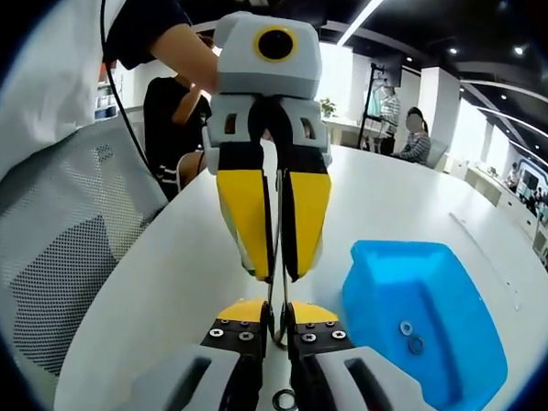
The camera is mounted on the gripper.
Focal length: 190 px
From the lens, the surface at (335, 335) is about 67 mm away.
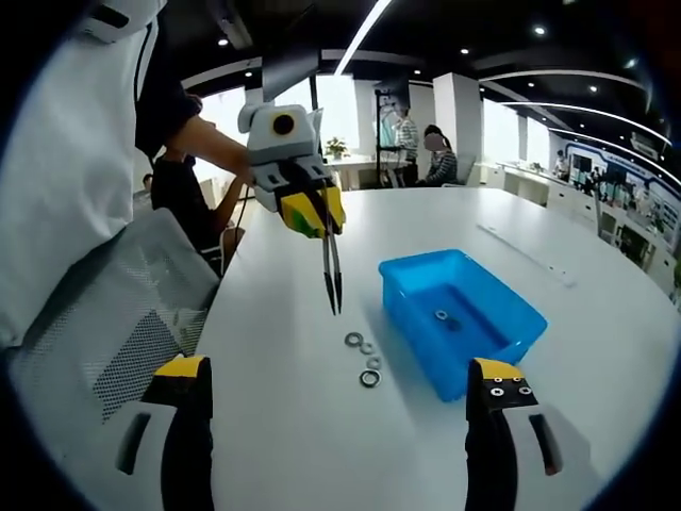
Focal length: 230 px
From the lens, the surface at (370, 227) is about 499 mm away.
